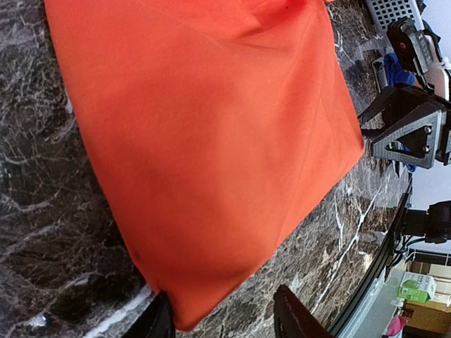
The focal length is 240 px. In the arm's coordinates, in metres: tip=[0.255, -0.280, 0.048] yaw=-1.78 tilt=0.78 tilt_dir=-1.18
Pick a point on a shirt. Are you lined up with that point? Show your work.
Shirt: pixel (204, 141)
Spot straight below the gripper: (216, 292)
Offset right in the image: about -0.007 m
Offset up in the image: about 0.064 m
Image right, in the arm's axes = (cos(yaw), sin(yaw)) = (cos(-1.78), sin(-1.78)) = (-0.208, -0.978)
Image up, in the arm's axes = (-sin(yaw), cos(yaw)) = (0.978, -0.208)
Move = offset right * image right + offset up * image up = -0.007 * (-0.208, -0.978) + 0.064 * (0.978, -0.208) = (0.064, -0.006) m
Target = tip + move = (0.255, -0.280) + (0.064, -0.006) = (0.319, -0.286) m
Length of the move = sqrt(0.064^2 + (-0.006)^2) = 0.064 m
Lined up (within 0.02 m)? 0.064 >= 0.02, so no
